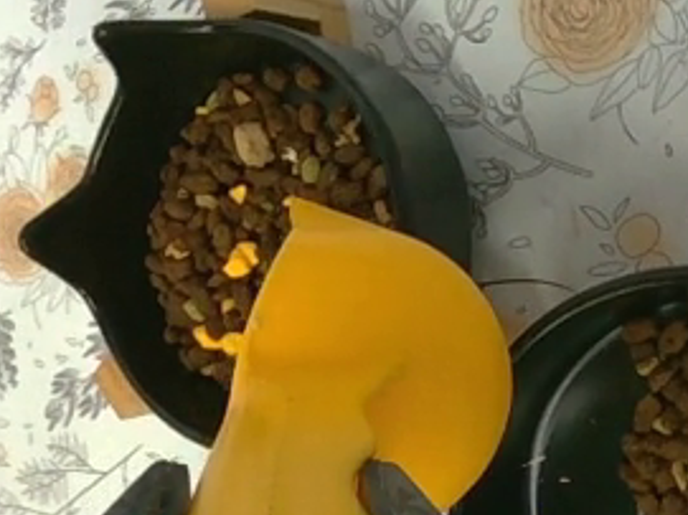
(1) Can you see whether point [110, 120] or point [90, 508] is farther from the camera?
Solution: Point [90, 508].
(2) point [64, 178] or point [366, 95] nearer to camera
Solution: Point [366, 95].
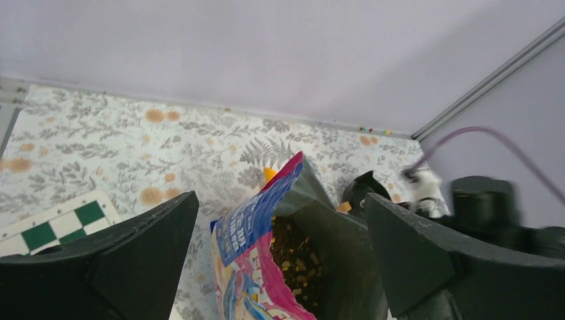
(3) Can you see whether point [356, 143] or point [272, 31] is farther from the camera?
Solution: Point [356, 143].
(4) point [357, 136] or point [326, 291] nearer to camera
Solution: Point [326, 291].
